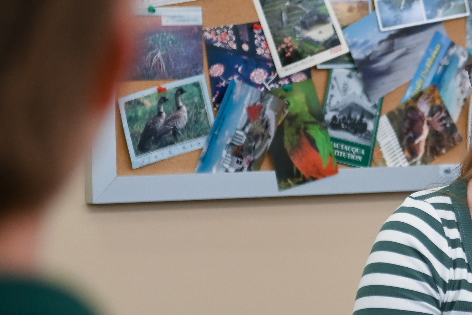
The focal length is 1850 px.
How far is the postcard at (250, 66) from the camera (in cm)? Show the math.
Endpoints: (212, 102), (310, 69)
Physical size: about 16.4 cm
Size in the image = sqrt((310 - 212)^2 + (102 - 69)^2) = 103 px
Depth = focal length * physical size / size in the image = 1850 * 16.4 / 103 = 294.6 cm
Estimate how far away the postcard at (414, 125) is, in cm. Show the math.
Endpoints: (382, 153), (448, 112)
Physical size: about 12.7 cm
Size in the image = sqrt((448 - 382)^2 + (153 - 112)^2) = 78 px
Depth = focal length * physical size / size in the image = 1850 * 12.7 / 78 = 301.2 cm
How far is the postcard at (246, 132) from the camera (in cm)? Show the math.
Endpoints: (236, 79), (199, 173)
Physical size: about 16.0 cm
Size in the image = sqrt((236 - 199)^2 + (173 - 79)^2) = 101 px
Depth = focal length * physical size / size in the image = 1850 * 16.0 / 101 = 293.1 cm
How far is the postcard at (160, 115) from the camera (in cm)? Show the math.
Endpoints: (124, 133), (212, 110)
Physical size: about 14.4 cm
Size in the image = sqrt((212 - 124)^2 + (133 - 110)^2) = 91 px
Depth = focal length * physical size / size in the image = 1850 * 14.4 / 91 = 292.7 cm
